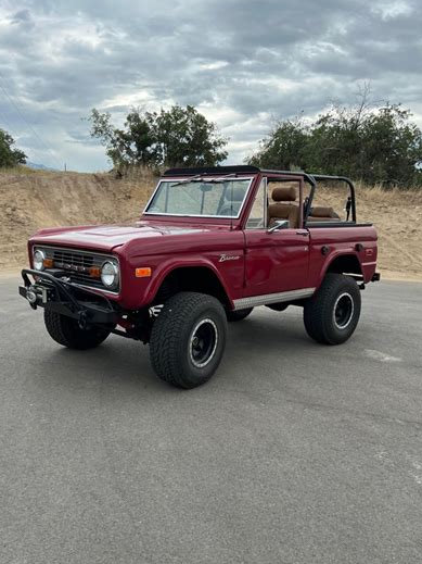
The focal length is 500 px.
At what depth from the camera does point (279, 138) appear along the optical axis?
27.8 meters

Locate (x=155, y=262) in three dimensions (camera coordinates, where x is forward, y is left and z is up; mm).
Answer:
(4020, 444, 156)

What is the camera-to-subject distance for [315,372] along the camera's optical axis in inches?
195

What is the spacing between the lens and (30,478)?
113 inches

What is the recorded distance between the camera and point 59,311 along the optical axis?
4.27 metres

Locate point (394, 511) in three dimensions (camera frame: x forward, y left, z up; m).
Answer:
(2.69, -0.99, -1.24)

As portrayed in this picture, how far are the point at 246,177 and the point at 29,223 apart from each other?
14255 millimetres

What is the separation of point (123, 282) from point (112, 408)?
3.28 ft

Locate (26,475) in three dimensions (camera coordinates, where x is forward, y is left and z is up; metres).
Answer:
(2.91, 1.10, -1.15)

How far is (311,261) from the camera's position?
18.4 feet

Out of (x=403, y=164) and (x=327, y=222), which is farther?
(x=403, y=164)

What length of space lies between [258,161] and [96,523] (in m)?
26.3

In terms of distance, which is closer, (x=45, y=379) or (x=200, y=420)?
(x=200, y=420)

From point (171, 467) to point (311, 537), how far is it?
96cm

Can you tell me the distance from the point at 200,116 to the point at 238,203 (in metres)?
21.2

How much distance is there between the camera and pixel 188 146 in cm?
2471

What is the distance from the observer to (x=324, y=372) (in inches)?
195

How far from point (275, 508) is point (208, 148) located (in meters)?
23.4

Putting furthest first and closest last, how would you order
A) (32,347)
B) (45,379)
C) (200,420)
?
(32,347), (45,379), (200,420)

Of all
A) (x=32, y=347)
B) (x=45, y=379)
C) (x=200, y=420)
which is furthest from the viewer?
(x=32, y=347)

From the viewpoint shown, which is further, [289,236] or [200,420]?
[289,236]

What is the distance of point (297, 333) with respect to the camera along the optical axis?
6524 millimetres

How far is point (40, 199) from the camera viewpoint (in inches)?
771
